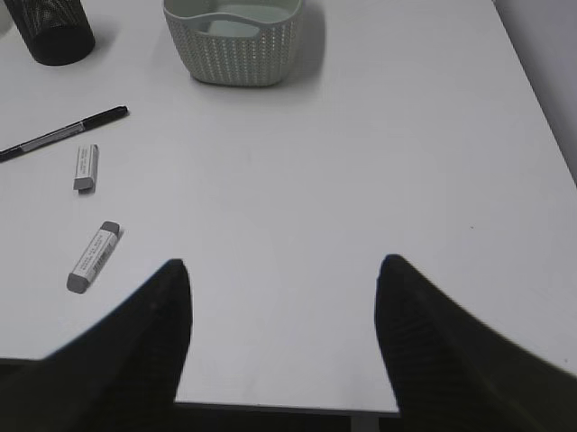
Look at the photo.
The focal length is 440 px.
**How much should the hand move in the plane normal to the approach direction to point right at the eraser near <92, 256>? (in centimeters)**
Move 16.0 centimeters to the left and 12.7 centimeters down.

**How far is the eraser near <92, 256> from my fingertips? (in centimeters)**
Estimated at 30.6 centimeters.

